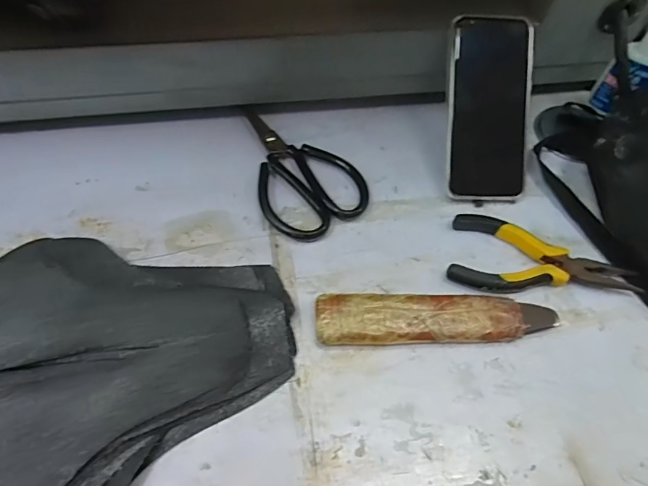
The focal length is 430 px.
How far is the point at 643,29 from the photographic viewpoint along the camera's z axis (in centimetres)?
44.2

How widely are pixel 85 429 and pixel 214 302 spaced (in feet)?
0.383

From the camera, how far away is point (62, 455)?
0.266 metres

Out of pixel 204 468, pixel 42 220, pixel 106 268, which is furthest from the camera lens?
pixel 42 220

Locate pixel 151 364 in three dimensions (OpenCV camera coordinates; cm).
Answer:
(-12.1, 8.5, 30.0)

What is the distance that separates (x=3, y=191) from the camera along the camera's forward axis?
1.312 feet

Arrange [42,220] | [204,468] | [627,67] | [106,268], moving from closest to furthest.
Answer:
[204,468] → [106,268] → [42,220] → [627,67]

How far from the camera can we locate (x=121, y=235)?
0.378 m

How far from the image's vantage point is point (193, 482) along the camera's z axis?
27.8 cm

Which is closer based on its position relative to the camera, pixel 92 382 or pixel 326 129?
pixel 92 382

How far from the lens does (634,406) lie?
0.317 meters

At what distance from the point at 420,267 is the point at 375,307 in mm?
66

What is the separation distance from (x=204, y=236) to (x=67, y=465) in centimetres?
19.3

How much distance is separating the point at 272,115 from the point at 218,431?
31.4 centimetres

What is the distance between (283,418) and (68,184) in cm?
29.6

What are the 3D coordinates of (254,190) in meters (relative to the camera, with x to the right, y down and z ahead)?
(-0.065, -0.049, 0.407)

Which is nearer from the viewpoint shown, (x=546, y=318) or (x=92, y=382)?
(x=92, y=382)

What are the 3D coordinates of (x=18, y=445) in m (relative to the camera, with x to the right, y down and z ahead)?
(-0.191, 0.127, 0.266)

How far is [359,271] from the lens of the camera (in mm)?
371

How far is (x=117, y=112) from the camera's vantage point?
18.44 inches

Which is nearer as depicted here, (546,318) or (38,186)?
(546,318)

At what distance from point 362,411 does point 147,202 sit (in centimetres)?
26.6

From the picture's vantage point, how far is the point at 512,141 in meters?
0.410
